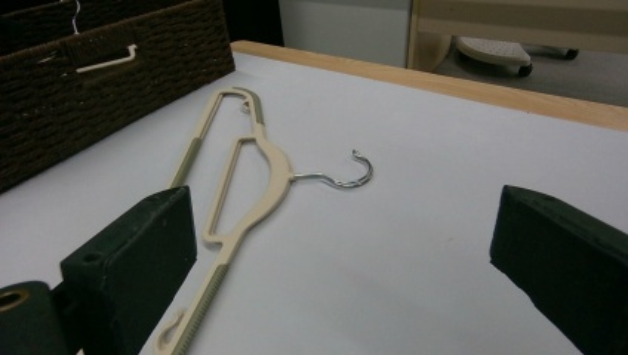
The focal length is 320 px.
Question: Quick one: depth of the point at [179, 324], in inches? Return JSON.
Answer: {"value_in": 8.6}

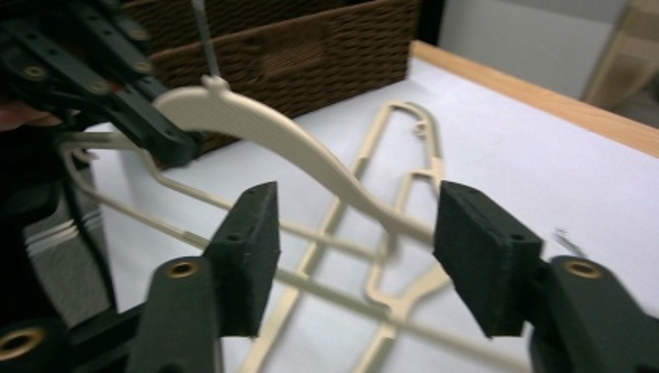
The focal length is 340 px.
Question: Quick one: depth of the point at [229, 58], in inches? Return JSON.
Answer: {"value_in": 13.7}

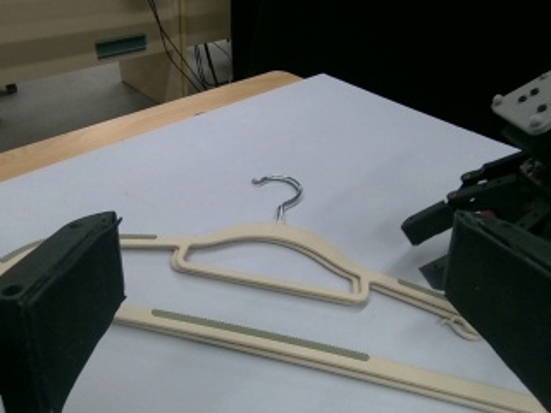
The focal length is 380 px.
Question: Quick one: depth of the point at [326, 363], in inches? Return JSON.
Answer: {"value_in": 9.8}

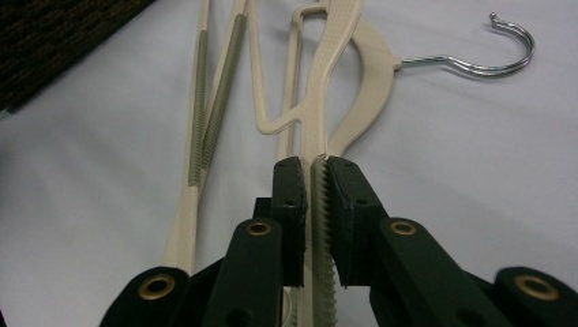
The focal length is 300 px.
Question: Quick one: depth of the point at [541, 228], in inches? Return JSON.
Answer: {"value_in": 5.2}

